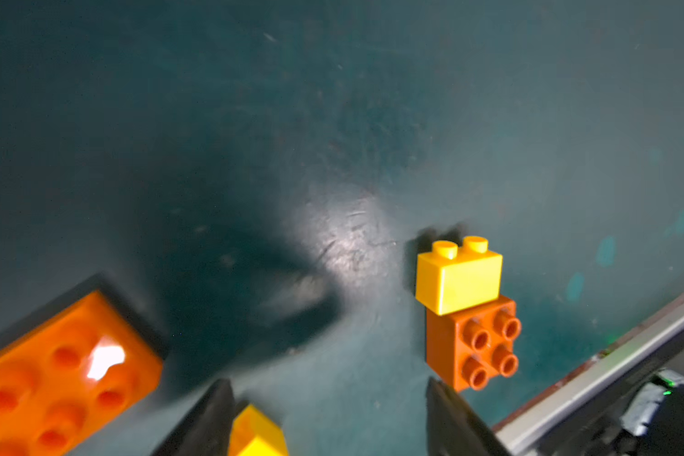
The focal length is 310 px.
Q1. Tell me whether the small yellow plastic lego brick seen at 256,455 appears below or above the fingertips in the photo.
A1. The small yellow plastic lego brick seen at 256,455 appears below the fingertips in the photo.

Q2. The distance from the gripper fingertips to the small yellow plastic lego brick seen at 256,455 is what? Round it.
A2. It's 3 cm.

